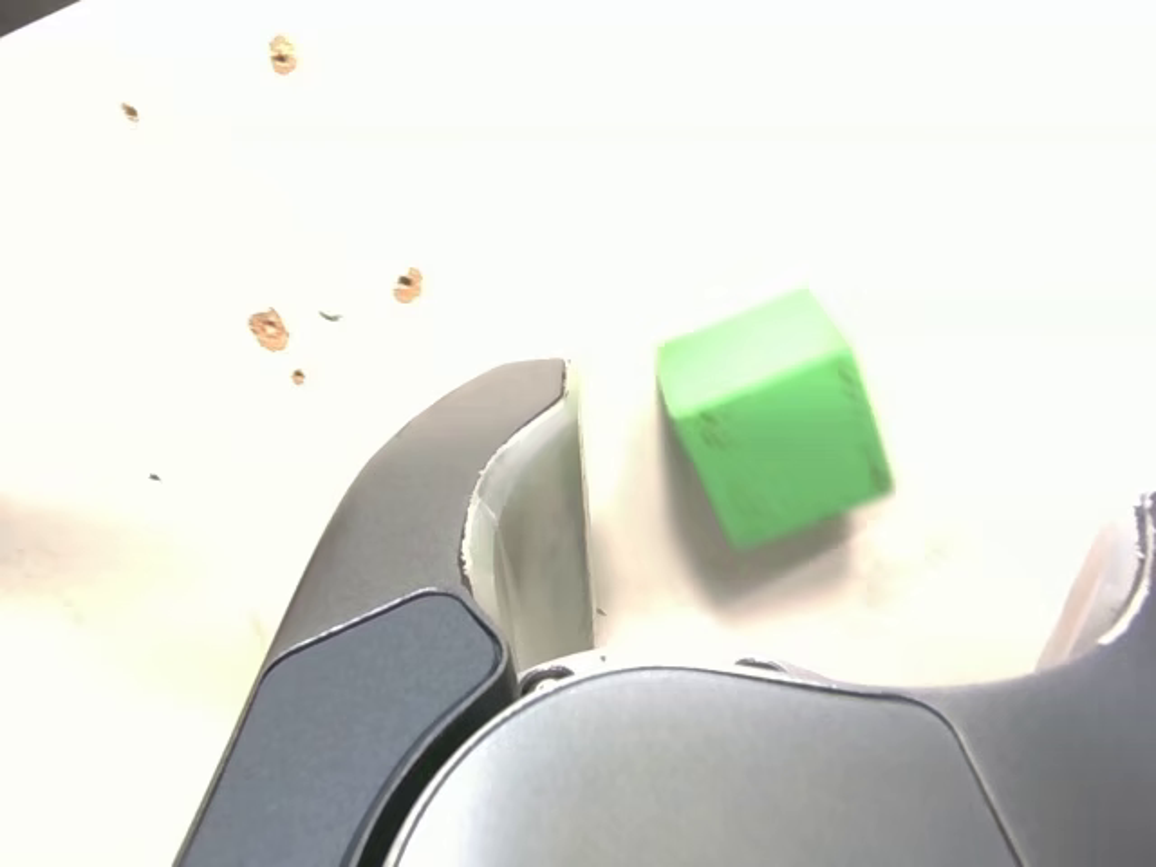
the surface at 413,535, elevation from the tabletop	11cm
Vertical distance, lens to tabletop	17cm
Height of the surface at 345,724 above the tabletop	13cm
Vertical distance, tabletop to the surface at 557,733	13cm
